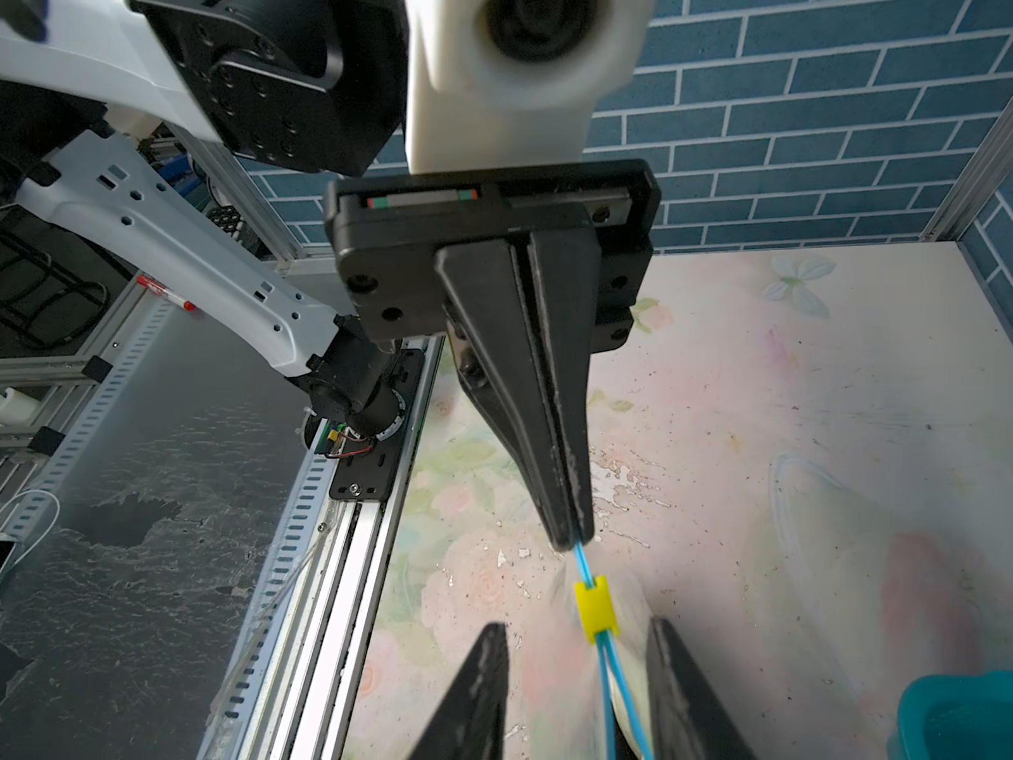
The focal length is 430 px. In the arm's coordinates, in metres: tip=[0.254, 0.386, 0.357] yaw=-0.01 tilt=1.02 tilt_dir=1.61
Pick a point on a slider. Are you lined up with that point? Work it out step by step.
Slider: pixel (592, 608)
Going straight down, the gripper lands at: (596, 672)
Offset right in the picture: about 0.006 m
Offset up in the picture: about 0.007 m
Picture right, in the arm's axes = (cos(yaw), sin(yaw)) = (cos(-0.01), sin(-0.01)) = (1.000, -0.010)
Picture up, in the arm's axes = (-sin(yaw), cos(yaw)) = (0.010, 1.000)
Move = offset right * picture right + offset up * picture up = 0.006 * (1.000, -0.010) + 0.007 * (0.010, 1.000) = (0.006, 0.007) m
Target = tip + move = (0.254, 0.386) + (0.006, 0.007) = (0.260, 0.393) m
Length of the move = sqrt(0.006^2 + 0.007^2) = 0.009 m
Lined up (within 0.02 m)? 0.009 < 0.02, so yes
